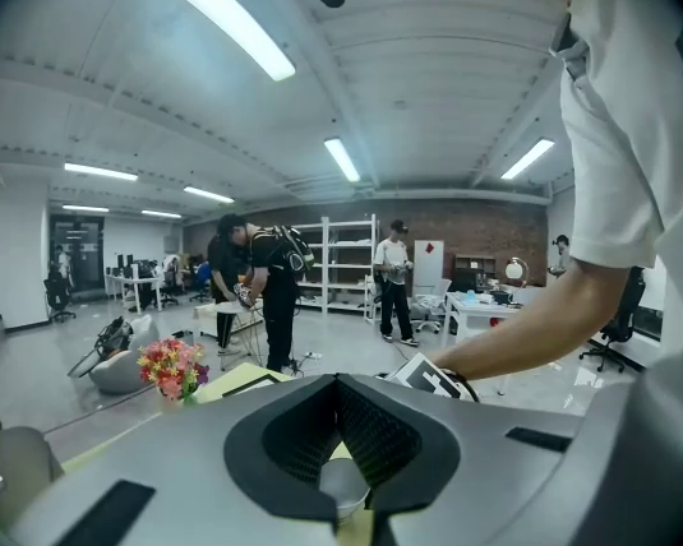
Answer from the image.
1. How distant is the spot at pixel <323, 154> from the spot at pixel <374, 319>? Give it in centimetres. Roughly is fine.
Approximately 311 centimetres.
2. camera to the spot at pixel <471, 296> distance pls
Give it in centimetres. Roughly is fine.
About 164 centimetres from the camera.
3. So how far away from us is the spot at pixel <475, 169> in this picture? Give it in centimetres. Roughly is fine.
302 centimetres.
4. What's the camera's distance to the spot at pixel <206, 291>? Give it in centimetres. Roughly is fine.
Estimated at 494 centimetres.
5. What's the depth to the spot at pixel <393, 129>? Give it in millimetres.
About 2312 millimetres from the camera.
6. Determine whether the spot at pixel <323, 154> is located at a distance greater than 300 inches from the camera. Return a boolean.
false
